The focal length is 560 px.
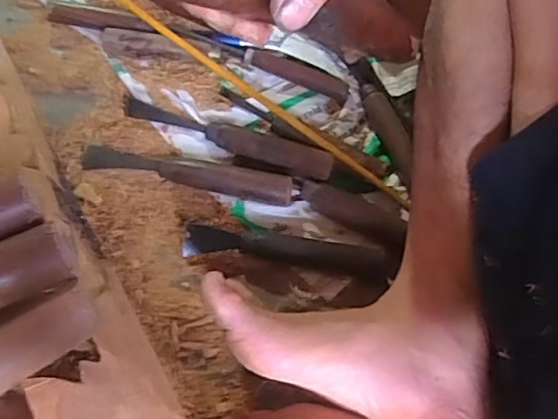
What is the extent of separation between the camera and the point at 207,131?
0.557 meters

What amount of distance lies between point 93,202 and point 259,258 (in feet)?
0.528

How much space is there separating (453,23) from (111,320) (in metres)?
0.318

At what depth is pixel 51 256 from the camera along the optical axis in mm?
255

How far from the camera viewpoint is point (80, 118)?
0.574 meters

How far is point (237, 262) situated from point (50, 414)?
27.5 cm

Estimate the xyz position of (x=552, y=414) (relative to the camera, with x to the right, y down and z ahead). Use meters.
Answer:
(0.168, 0.126, 0.365)

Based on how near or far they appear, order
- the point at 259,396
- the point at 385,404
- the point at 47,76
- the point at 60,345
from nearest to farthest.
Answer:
the point at 60,345 → the point at 385,404 → the point at 259,396 → the point at 47,76

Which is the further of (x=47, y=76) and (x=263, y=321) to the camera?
(x=47, y=76)

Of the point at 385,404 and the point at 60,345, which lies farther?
the point at 385,404

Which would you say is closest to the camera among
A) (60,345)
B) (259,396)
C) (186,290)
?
(60,345)

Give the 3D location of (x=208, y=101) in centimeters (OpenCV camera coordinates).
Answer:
(-7.6, -11.6, 59.0)

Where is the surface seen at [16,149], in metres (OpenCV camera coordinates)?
(-0.169, -0.039, 0.350)

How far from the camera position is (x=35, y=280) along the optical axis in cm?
25.5

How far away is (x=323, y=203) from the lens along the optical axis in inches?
21.11

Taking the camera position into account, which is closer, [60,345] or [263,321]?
[60,345]

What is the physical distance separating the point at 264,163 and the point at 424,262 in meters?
0.188

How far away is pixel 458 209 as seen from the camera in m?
0.417

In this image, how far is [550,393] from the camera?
369 mm

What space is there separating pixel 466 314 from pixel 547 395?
6.8 cm

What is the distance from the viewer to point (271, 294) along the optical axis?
506 mm

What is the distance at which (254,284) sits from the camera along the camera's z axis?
1.682 ft

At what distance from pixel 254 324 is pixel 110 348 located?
0.134 m
